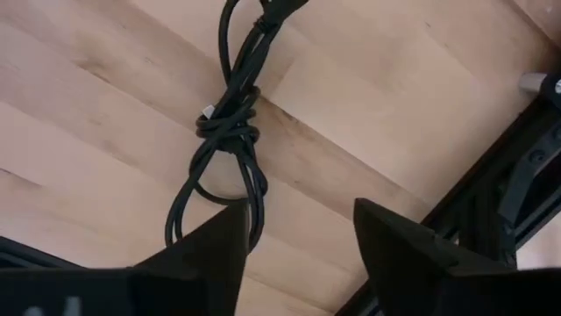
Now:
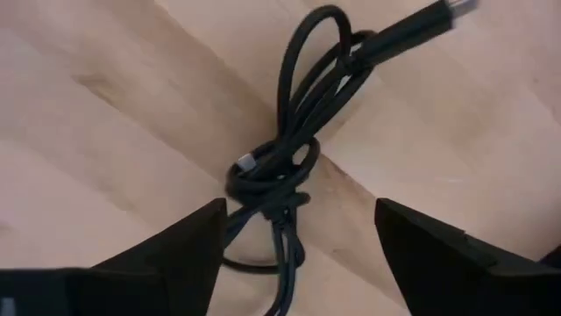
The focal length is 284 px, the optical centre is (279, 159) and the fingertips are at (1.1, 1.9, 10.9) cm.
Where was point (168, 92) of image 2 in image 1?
[147, 67]
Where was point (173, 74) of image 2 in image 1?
[148, 52]
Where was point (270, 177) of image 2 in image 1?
[224, 115]
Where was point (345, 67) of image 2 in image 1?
[257, 26]
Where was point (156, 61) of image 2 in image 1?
[134, 44]
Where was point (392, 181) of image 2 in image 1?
[332, 120]
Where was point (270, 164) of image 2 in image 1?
[221, 104]
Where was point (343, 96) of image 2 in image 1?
[261, 49]
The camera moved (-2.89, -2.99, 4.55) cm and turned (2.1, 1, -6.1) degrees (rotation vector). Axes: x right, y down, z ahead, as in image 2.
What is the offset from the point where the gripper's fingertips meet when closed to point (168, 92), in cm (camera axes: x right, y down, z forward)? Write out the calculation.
In image 1: (147, 67)
Lens distortion: small
Corrected for the turn = (147, 67) rotated by (-2.1, -1, 6.1) degrees = (153, 64)
Disparity in y = 64 − 92 = -28 px
Pixels from centre = 64 − 159 = -95 px
Depth = (focal length × move down − pixels from centre × move ahead) ÷ disparity = (284 × (-2.99) − (-95) × 4.55) ÷ (-28) = (-849.16 − (-432.25)) ÷ (-28) = -416.91 ÷ (-28) = 14.9 cm
Right of the camera = (x − centre x) × depth ÷ focal length = (168 − 279) × 14.9 ÷ 284 = -5.8 cm
Down from the camera = (y − centre y) × depth ÷ focal length = (92 − 159) × 14.9 ÷ 284 = -3.5 cm
From the fingertips = (right, down, depth) − fingertips = (-5.8, -3.5, 14.9) − (1.1, 1.9, 10.9) = (-6.9, -5.4, 4.0) cm
Between the fingers? no
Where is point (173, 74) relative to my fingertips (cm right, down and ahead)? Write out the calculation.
In image 1: (148, 52)
Lens distortion: small
Corrected for the turn = (148, 52) rotated by (-2.1, -1, 6.1) degrees = (155, 50)
Disparity in y = 50 − 74 = -24 px
Pixels from centre = 50 − 159 = -109 px
Depth = (focal length × move down − pixels from centre × move ahead) ÷ disparity = (284 × (-2.99) − (-109) × 4.55) ÷ (-24) = (-849.16 − (-495.95)) ÷ (-24) = -353.21 ÷ (-24) = 14.7 cm
Right of the camera = (x − centre x) × depth ÷ focal length = (173 − 279) × 14.7 ÷ 284 = -5.5 cm
Down from the camera = (y − centre y) × depth ÷ focal length = (74 − 159) × 14.7 ÷ 284 = -4.4 cm
From the fingertips = (right, down, depth) − fingertips = (-5.5, -4.4, 14.7) − (1.1, 1.9, 10.9) = (-6.6, -6.3, 3.8) cm
Between the fingers? no
